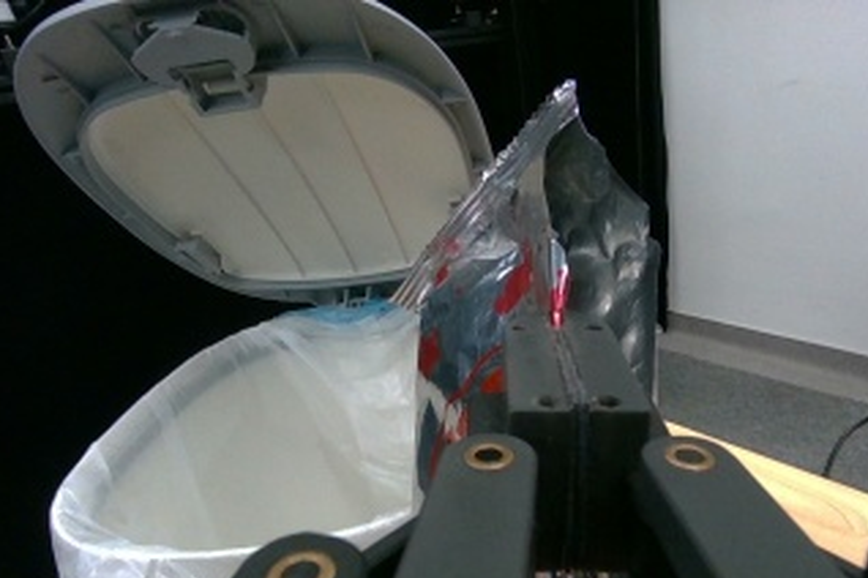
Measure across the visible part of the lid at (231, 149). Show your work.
True span ~ 18.8 cm
Edges: (47, 149), (487, 149)
Apparent span = 487 - 47 = 440 px
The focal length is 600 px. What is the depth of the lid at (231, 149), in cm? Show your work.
Depth = focal length * true span / apparent span = 600 * 18.8 / 440 = 25.6 cm
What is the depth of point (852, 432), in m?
1.50
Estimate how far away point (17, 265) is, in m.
1.02
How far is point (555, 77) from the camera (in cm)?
147.7
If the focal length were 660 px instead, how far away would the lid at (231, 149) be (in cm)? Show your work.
Depth = focal length * true span / apparent span = 660 * 18.8 / 440 = 28.2 cm
